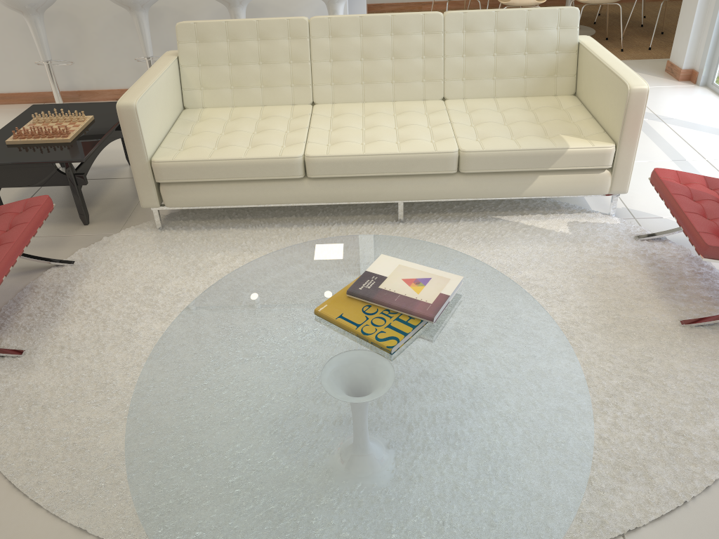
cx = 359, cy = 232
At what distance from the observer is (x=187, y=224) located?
3.44 m

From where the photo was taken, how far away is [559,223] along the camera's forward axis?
10.8 feet

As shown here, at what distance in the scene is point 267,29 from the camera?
363cm

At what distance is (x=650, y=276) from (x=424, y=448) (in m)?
1.76

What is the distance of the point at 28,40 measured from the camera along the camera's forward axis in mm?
5075

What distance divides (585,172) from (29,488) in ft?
9.04

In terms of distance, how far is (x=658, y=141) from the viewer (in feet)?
13.7

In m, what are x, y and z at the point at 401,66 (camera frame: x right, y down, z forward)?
(0.25, -0.98, 3.67)

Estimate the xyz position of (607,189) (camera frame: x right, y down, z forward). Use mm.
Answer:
(1283, -223, 3222)

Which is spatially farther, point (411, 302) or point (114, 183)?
point (114, 183)

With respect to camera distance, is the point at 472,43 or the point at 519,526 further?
the point at 472,43

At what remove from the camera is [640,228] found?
3229 mm

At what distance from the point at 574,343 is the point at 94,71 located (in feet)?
14.7

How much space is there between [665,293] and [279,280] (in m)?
1.72

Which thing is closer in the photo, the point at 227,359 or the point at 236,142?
the point at 227,359

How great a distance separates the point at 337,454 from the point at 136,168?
83.2 inches

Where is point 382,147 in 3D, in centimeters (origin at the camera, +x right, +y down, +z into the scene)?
(12, -43, 317)

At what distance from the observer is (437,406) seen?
1.73 metres

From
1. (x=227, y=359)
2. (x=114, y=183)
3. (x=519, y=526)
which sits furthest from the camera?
(x=114, y=183)

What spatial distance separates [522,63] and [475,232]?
1.13m

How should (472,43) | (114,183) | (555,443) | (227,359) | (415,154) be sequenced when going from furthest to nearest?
(114,183) → (472,43) → (415,154) → (227,359) → (555,443)

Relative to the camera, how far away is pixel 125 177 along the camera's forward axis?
401 centimetres

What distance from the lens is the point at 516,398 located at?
1.74 m
